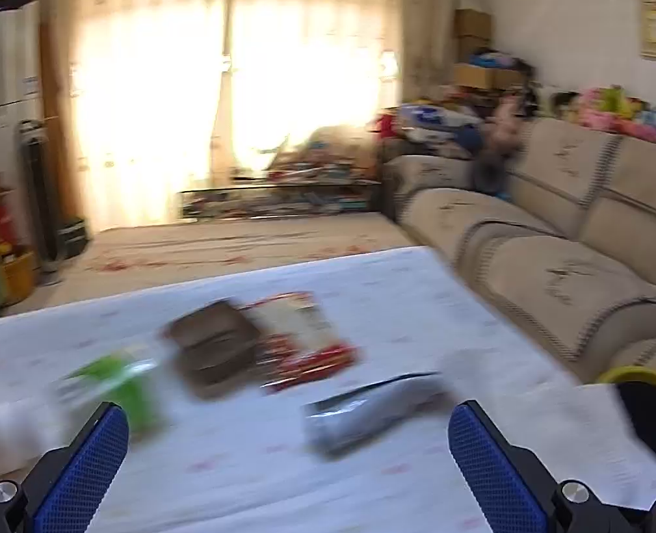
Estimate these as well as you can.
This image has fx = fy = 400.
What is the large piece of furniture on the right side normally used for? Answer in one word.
Sitting
how far away is the point at x=47, y=106 from the camera in this shot
The range from the camera to the point at x=47, y=106 is 1.98 m.
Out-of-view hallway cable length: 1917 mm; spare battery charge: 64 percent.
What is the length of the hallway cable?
The hallway cable is 1917 mm long.
I need the actual distance from the blurred grey foil wrapper at x=369, y=407 to the point at x=62, y=39, not the on-screen one.
Straight-line distance, the blurred grey foil wrapper at x=369, y=407 to the point at x=62, y=39: 2.94 m.
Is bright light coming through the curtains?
Yes, bright light is shining through the curtains.
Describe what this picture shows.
A gripper with two blue-padded fingers is over a white cloth-covered surface holding several packages, in a living room with a beige sofa and sunlit curtains.
